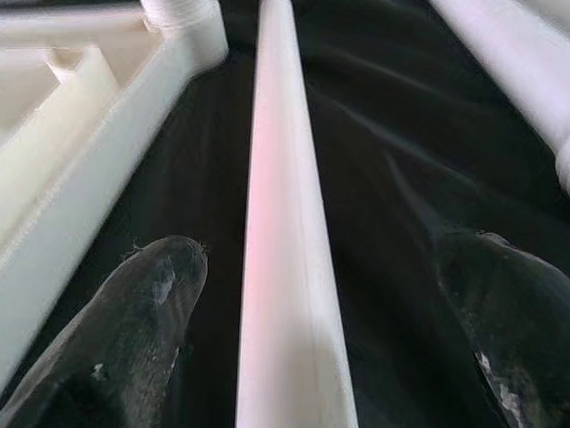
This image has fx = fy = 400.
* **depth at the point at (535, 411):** 6 cm
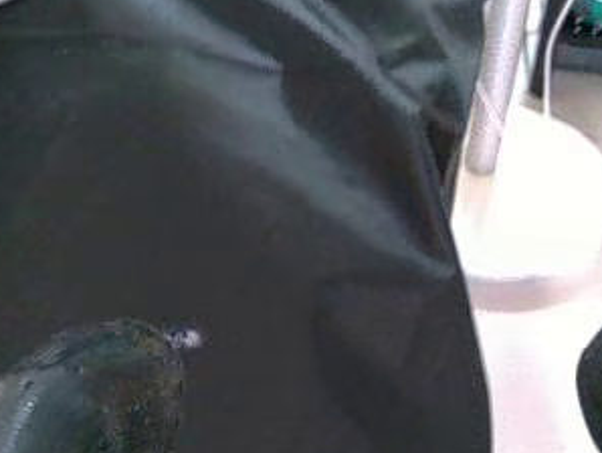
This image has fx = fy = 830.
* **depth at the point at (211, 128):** 23 cm
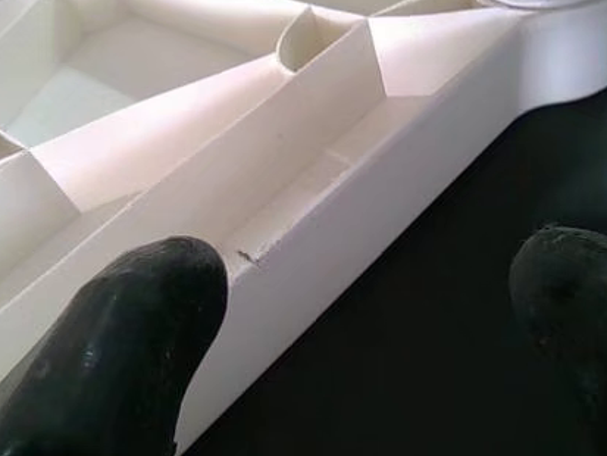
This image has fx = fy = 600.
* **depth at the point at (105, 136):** 22 cm
